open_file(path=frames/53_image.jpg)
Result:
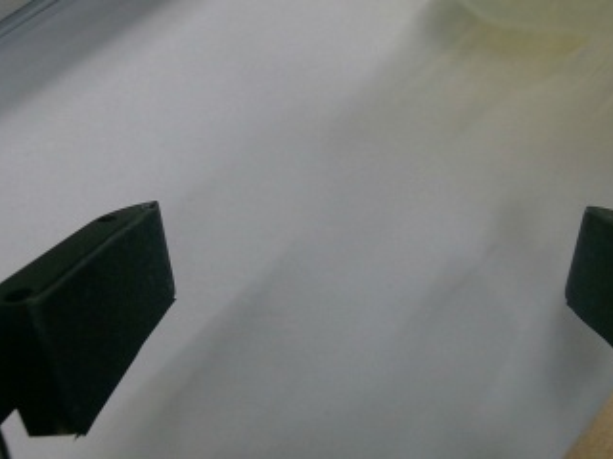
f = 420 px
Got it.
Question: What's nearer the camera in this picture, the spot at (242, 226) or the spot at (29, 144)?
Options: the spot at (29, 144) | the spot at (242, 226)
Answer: the spot at (242, 226)

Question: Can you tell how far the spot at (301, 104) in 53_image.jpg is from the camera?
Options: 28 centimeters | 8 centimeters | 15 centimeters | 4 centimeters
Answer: 15 centimeters

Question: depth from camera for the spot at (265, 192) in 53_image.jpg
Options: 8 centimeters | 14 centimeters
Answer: 14 centimeters

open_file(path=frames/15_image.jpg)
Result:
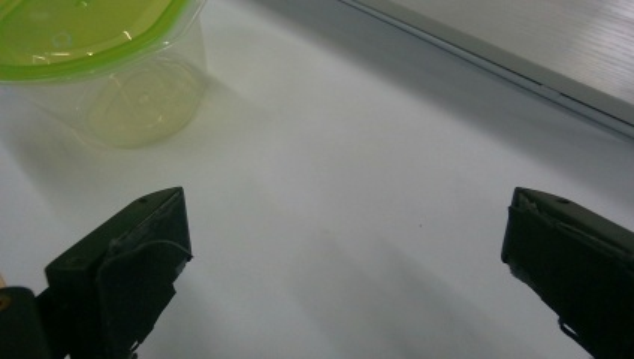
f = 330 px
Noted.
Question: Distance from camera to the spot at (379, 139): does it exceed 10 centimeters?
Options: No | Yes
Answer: Yes

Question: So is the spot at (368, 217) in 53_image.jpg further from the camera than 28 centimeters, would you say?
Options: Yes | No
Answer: No

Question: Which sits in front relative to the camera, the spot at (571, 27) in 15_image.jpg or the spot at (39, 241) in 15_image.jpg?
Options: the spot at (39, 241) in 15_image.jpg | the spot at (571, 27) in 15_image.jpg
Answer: the spot at (39, 241) in 15_image.jpg

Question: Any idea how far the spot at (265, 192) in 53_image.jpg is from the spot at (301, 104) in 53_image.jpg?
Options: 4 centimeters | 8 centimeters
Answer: 4 centimeters

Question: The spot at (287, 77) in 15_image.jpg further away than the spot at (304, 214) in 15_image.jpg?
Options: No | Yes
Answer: Yes

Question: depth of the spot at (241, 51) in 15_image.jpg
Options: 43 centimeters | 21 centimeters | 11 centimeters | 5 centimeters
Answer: 21 centimeters

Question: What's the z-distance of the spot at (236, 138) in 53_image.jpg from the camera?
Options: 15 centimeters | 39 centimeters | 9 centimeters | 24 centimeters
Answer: 15 centimeters

